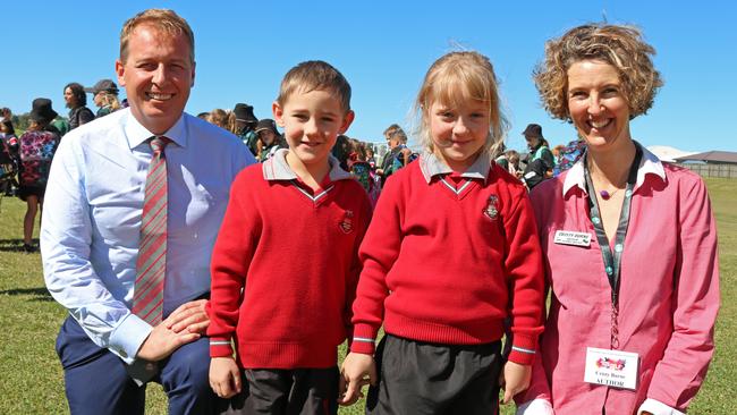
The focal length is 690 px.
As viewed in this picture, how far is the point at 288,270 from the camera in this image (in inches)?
93.0

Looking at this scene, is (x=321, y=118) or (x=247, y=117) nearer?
(x=321, y=118)

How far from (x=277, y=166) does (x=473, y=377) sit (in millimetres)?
983

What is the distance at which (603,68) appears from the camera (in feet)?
7.44

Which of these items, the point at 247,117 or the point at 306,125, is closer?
the point at 306,125

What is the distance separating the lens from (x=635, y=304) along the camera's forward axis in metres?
2.17

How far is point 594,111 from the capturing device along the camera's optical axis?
2.26 m

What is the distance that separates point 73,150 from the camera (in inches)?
101

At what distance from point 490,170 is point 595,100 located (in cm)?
41

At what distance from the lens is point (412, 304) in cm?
225

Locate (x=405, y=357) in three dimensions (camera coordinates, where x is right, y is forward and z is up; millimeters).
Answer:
(120, 2271, -491)

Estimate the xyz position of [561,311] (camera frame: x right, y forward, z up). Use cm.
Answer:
(63, 228, -34)

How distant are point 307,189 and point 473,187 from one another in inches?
22.6

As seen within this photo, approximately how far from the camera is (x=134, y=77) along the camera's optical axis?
2.54m

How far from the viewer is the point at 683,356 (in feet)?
6.95

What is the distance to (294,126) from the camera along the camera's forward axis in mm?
2428

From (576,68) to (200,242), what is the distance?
1495 mm

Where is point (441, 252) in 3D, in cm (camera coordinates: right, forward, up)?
(24, 225, -14)

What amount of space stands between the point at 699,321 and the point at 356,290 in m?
1.08

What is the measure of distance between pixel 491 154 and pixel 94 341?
158 centimetres

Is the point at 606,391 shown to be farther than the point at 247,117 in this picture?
No
